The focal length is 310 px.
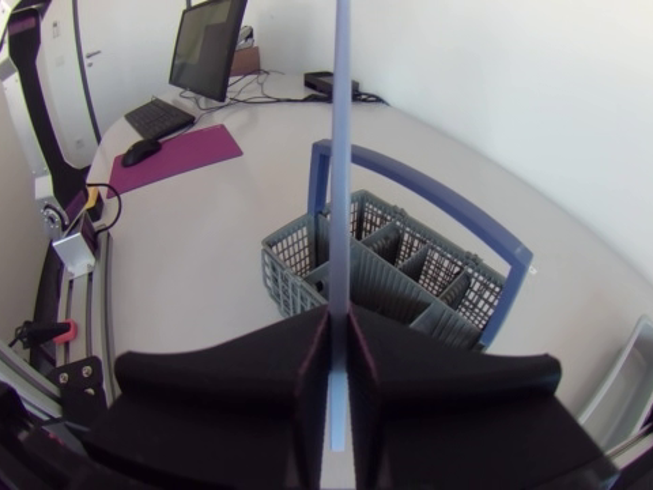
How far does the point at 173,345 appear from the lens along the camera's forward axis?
1.119ft

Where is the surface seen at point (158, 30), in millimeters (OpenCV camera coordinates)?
(-1411, -1715, 1798)

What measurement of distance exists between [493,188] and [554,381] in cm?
67.4

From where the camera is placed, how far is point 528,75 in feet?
1.706

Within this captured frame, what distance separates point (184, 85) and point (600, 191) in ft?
4.600

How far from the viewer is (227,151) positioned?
2.339ft

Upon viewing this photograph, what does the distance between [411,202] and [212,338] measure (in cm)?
41.7

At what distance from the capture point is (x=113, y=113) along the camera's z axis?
2.071m

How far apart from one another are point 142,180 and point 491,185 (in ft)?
2.653

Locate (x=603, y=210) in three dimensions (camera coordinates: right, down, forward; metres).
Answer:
(0.604, -0.067, 0.472)

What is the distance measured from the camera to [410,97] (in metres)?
0.900

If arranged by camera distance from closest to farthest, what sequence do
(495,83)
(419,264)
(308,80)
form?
1. (419,264)
2. (495,83)
3. (308,80)

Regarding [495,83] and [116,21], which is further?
[116,21]

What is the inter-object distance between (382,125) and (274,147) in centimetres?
33.7

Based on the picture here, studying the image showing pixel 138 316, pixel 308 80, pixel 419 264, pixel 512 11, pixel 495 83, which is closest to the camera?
pixel 419 264

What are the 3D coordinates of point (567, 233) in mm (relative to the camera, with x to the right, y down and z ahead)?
(500, -17, 500)

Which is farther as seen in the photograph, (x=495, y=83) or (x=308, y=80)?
(x=308, y=80)

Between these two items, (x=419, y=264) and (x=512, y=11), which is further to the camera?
(x=512, y=11)

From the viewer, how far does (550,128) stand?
53.1 cm

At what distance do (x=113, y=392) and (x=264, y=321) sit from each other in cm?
21.4

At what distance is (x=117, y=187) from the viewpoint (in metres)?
0.606

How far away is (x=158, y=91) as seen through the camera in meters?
2.161

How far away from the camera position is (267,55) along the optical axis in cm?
176.6
